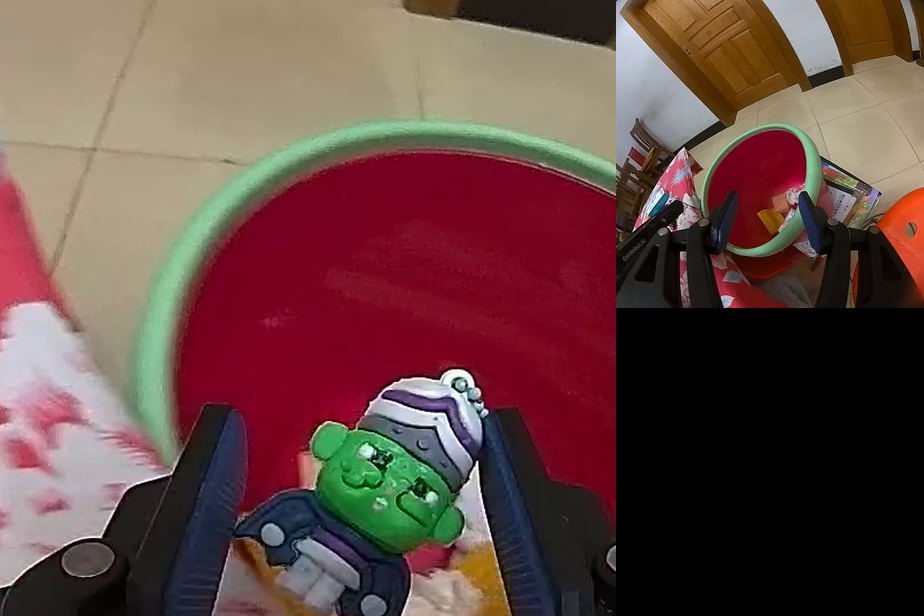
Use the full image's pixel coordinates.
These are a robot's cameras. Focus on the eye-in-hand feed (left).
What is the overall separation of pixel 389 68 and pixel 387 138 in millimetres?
965

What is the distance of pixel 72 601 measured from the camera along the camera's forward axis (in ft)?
0.24

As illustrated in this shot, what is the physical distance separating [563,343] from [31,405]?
280 mm

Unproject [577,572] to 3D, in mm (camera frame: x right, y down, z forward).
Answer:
(32, 33, 77)

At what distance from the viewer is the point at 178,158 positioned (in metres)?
1.01

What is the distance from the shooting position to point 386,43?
4.033ft

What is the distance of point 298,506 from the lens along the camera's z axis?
0.404ft

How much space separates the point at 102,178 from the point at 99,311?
229mm

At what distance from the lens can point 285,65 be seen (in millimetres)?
1159

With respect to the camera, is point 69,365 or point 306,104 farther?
point 306,104

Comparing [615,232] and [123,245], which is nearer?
[615,232]

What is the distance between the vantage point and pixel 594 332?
0.35m

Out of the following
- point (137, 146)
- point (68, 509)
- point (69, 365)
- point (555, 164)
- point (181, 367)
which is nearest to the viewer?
point (68, 509)

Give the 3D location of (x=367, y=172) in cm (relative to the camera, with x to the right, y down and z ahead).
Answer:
(2.5, -5.8, 29.9)

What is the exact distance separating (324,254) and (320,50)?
97.7cm

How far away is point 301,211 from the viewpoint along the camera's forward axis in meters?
0.29

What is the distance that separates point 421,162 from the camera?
0.30 m

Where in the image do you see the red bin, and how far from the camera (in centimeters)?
[154,305], 23.2 centimeters
